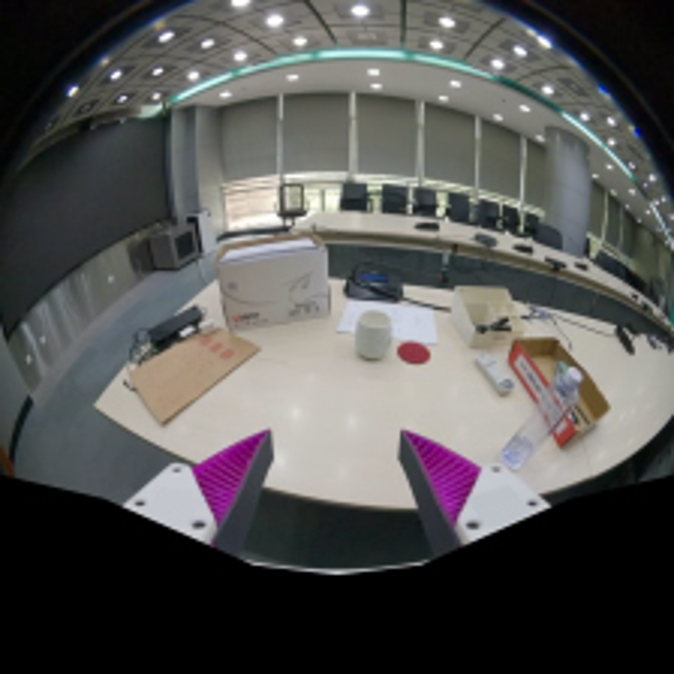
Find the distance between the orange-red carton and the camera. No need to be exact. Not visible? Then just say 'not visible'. around 12 inches
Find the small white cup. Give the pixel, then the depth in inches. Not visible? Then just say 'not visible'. x=374, y=335, 24 inches
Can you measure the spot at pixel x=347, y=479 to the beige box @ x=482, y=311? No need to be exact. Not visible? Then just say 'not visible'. around 26 inches
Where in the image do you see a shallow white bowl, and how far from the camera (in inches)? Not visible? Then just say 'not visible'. not visible
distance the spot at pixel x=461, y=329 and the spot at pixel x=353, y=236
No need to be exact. around 55 inches
